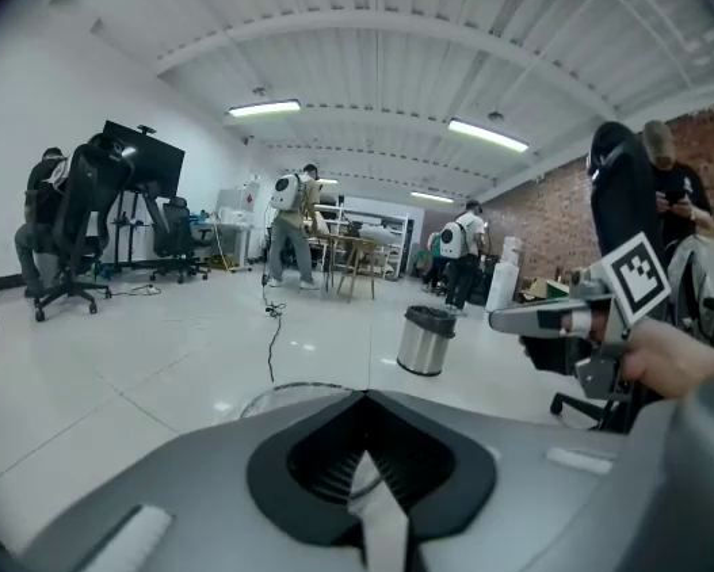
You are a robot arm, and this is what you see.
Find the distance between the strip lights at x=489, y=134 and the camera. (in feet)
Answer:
6.8 ft
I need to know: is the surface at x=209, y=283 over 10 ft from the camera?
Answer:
no
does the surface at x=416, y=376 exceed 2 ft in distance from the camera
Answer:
yes
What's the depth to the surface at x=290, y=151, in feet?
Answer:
14.8 ft
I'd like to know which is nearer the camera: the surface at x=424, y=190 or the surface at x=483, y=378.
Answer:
the surface at x=483, y=378
